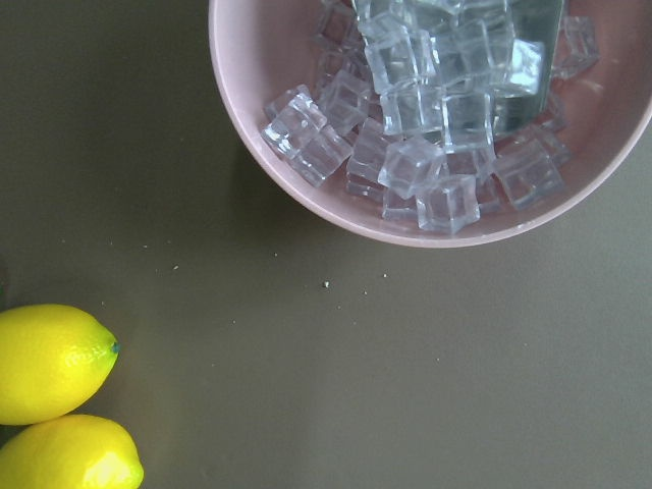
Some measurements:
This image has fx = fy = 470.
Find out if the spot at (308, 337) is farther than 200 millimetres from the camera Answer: yes
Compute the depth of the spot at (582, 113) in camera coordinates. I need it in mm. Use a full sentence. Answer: From the viewpoint of this photo, the spot at (582, 113) is 243 millimetres away.
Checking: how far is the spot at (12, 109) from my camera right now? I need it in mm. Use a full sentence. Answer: Seen from the camera, the spot at (12, 109) lies at a depth of 315 millimetres.
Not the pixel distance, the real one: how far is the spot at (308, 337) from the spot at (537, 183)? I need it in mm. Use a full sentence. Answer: From the spot at (308, 337) to the spot at (537, 183) it is 165 millimetres.
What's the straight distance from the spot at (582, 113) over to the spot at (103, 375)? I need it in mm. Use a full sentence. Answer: The straight-line distance between the spot at (582, 113) and the spot at (103, 375) is 302 millimetres.
